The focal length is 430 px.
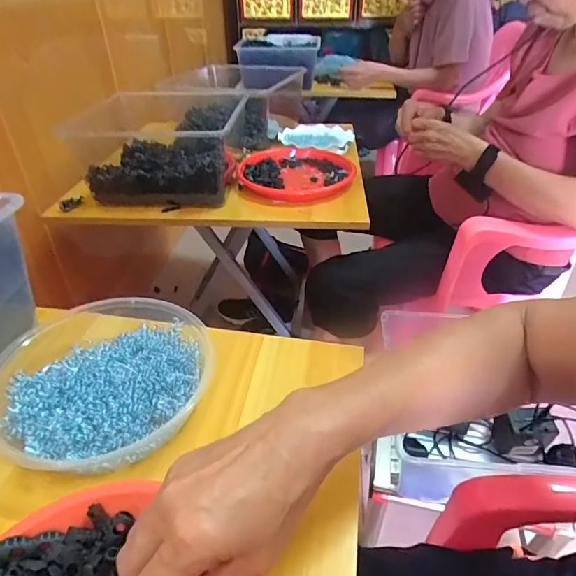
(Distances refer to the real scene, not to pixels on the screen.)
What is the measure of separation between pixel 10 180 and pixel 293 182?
0.544m

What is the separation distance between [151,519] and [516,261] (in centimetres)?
79.9

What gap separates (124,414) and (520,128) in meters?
0.794

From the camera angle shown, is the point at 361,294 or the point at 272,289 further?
the point at 272,289

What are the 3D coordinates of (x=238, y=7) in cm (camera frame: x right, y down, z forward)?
(-25.3, -144.1, 218.8)

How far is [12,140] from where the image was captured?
77.9cm

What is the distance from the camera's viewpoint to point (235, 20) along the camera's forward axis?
2270 millimetres

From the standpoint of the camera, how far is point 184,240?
1284 millimetres

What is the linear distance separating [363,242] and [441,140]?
0.400m

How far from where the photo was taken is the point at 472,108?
151.8 centimetres

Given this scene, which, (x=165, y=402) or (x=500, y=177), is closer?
(x=165, y=402)

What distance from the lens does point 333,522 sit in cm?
31.0

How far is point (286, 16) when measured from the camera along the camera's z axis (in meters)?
2.262

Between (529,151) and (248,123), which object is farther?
(248,123)

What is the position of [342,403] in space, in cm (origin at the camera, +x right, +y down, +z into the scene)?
(3.5, 7.4, 27.3)

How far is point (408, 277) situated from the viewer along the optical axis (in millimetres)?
791

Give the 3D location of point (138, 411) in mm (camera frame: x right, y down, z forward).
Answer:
(-127, 105, 362)

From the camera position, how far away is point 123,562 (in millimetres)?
235

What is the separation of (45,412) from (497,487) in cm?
39.1

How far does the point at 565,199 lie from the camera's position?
72.1cm

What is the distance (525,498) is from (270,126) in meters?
0.932

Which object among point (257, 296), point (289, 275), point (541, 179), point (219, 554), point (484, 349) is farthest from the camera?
point (289, 275)

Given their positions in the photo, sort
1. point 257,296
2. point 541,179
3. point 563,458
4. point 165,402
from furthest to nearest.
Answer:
point 257,296 → point 541,179 → point 563,458 → point 165,402
